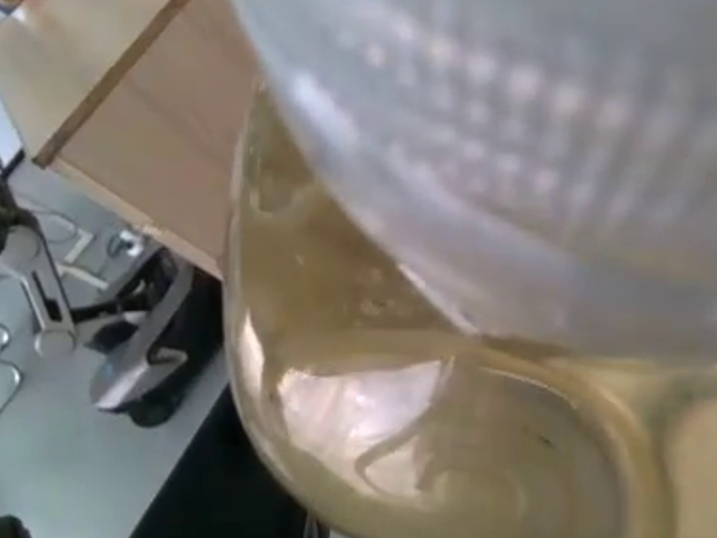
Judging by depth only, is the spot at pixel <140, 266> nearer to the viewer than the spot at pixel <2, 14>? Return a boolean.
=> false
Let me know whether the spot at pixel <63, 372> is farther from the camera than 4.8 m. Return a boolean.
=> false
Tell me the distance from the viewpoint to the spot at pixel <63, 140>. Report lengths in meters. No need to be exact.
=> 0.8 m
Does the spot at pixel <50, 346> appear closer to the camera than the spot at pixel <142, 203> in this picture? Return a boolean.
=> false
